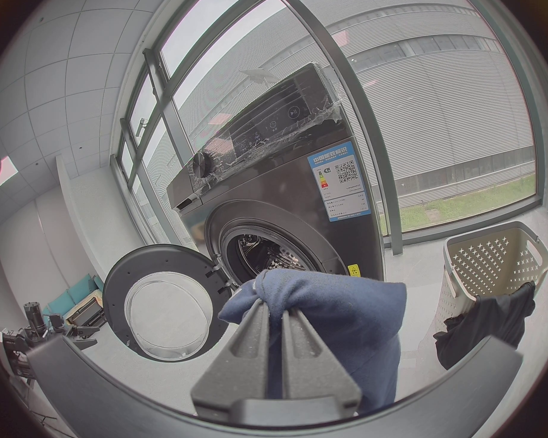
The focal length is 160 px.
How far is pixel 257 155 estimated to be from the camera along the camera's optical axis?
24.8 cm

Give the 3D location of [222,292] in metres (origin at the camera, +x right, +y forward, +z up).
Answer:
(-0.181, 0.500, -0.261)

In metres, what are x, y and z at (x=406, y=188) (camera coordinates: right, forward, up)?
(0.801, 0.756, 0.183)

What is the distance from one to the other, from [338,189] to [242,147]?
176mm

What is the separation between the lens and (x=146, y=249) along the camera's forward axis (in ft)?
1.253

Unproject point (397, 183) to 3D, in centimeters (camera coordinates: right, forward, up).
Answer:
(74.6, 77.3, 20.9)

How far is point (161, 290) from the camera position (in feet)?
1.274

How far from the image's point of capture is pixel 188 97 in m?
1.143

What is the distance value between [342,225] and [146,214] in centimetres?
397.1

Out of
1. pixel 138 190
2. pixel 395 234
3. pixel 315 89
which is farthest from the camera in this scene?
pixel 138 190

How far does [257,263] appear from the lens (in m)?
0.673

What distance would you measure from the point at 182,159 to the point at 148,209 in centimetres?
217.4

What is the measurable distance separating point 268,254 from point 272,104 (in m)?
0.674

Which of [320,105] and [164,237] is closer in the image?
[320,105]

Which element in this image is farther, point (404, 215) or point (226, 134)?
point (404, 215)

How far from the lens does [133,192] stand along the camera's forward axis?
283.1cm

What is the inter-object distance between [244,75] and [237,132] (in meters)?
1.071

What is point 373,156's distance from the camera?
2.210ft

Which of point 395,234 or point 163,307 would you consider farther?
point 395,234

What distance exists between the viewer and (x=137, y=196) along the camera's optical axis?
9.126ft

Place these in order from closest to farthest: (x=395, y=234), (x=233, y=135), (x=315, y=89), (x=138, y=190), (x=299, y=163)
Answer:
(x=315, y=89) → (x=299, y=163) → (x=233, y=135) → (x=395, y=234) → (x=138, y=190)

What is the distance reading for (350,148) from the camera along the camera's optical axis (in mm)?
185

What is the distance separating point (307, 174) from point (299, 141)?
0.051 m
